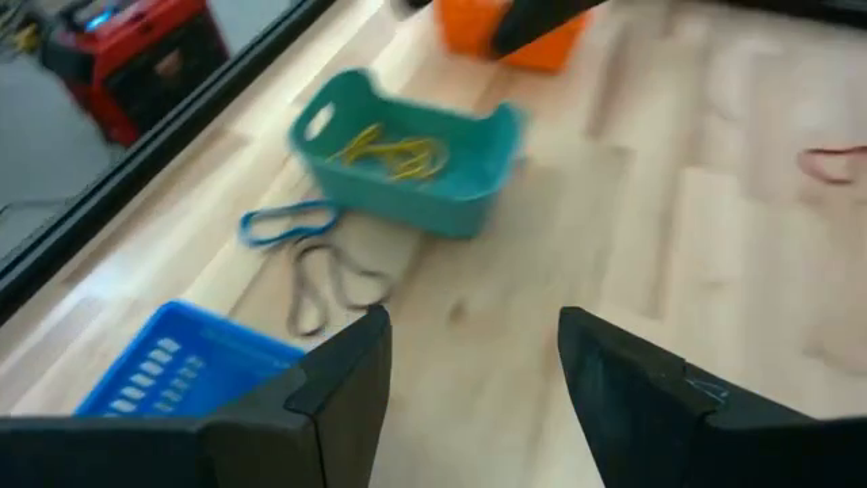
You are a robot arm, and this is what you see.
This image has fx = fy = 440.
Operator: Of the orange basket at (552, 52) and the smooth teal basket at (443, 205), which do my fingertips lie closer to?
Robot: the smooth teal basket
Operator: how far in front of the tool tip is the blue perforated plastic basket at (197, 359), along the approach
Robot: about 124 mm
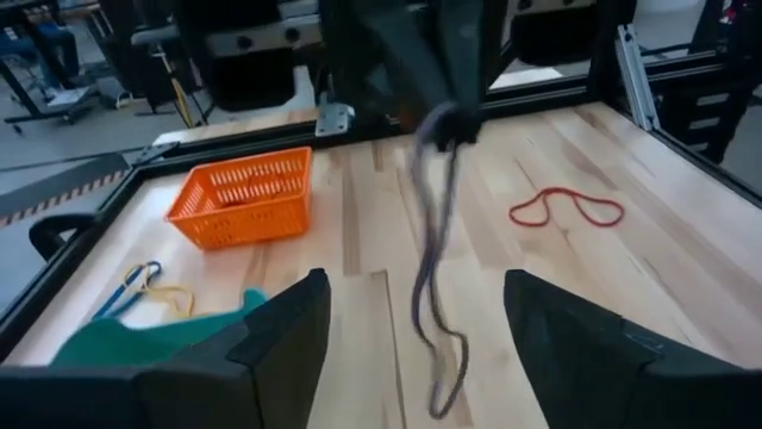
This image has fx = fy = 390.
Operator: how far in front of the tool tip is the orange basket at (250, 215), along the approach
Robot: about 287 mm
